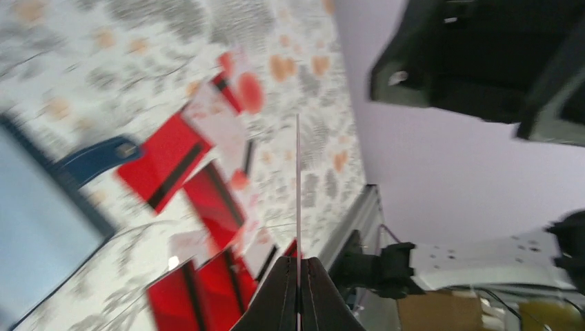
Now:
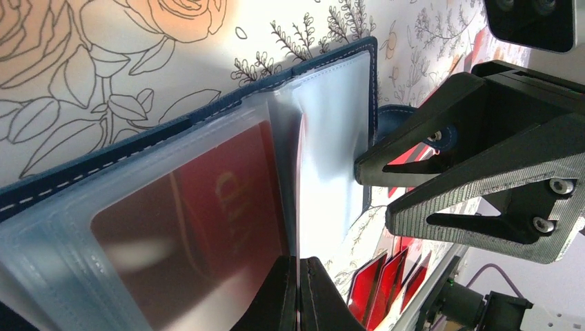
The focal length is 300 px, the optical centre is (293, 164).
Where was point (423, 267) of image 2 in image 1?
[292, 253]
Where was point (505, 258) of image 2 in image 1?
[408, 213]
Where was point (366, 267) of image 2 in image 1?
[161, 278]
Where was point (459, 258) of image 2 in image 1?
[360, 230]
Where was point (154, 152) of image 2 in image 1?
out of view
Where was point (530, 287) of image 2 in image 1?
[436, 229]
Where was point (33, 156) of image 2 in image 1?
out of view
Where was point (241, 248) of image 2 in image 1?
out of view
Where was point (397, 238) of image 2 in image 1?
[204, 243]
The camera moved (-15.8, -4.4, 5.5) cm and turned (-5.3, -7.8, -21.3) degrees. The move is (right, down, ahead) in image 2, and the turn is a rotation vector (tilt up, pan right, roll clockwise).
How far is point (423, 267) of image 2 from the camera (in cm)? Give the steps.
Same point in image 1: (292, 253)
Lens distortion: small
Corrected for the turn = (292, 253) rotated by (5.3, 7.8, 21.3) degrees = (305, 225)
Parallax in x = 305 - 423 = -118 px
Pixels from centre = 305 - 293 = 12 px
Depth = (focal length · move right - pixels from centre · move ahead) / parallax = (300 · (-15.8) - 12 · 5.5) / (-118) = (-4740 - 66) / (-118) = -4806 / (-118) = 40.7 cm
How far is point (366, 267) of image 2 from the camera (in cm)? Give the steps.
Same point in image 1: (161, 278)
Lens distortion: small
Corrected for the turn = (161, 278) rotated by (5.3, 7.8, 21.3) degrees = (184, 199)
Parallax in x = 184 - 366 = -182 px
Pixels from centre = 184 - 293 = -109 px
Depth = (focal length · move right - pixels from centre · move ahead) / parallax = (300 · (-15.8) - (-109) · 5.5) / (-182) = (-4740 - (-599.5)) / (-182) = -4140.5 / (-182) = 22.8 cm
